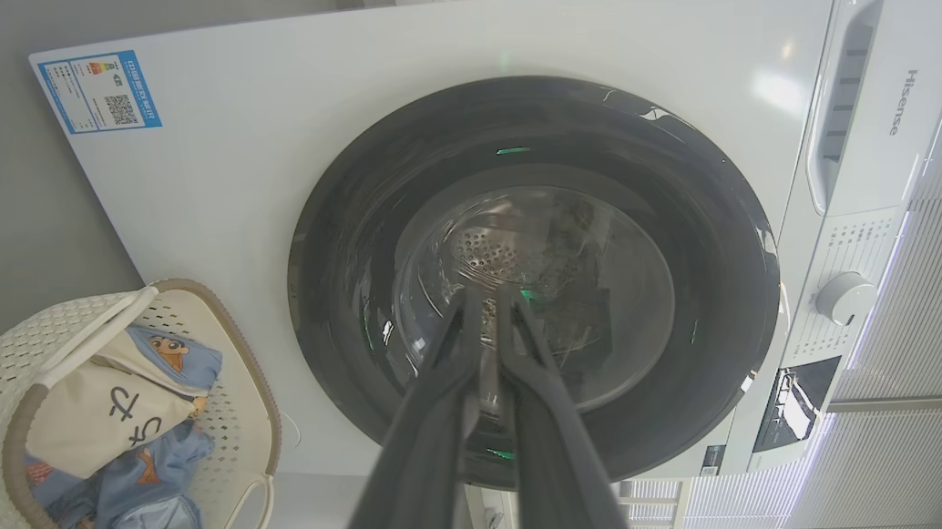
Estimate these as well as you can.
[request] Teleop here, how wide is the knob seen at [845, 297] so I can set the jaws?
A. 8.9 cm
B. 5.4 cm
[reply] B.
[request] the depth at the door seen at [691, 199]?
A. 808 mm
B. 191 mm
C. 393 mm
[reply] C.
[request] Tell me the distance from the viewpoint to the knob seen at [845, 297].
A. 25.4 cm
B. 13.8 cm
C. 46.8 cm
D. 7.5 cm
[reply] C.
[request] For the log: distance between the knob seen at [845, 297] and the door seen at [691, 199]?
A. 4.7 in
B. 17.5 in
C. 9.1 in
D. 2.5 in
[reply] C.
